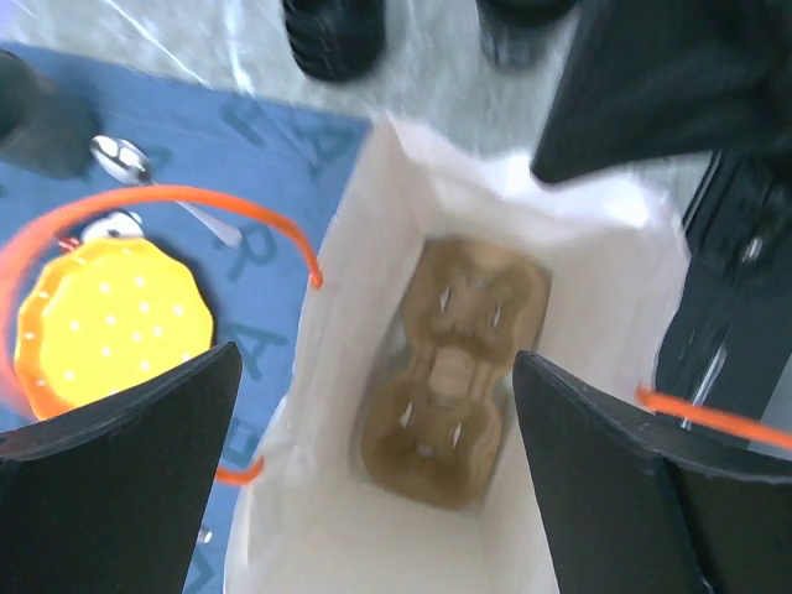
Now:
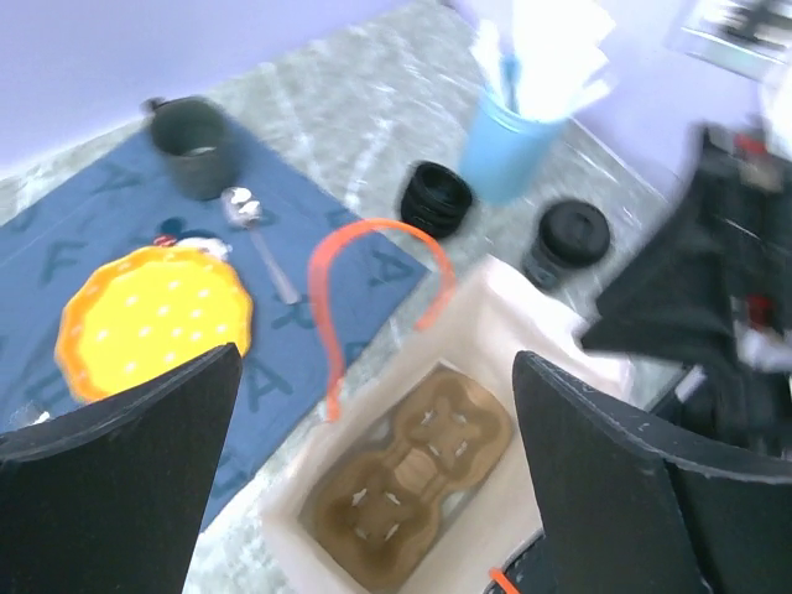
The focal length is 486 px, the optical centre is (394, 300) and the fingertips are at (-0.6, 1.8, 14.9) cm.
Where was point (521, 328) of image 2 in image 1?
[476, 186]
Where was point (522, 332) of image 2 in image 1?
[479, 189]
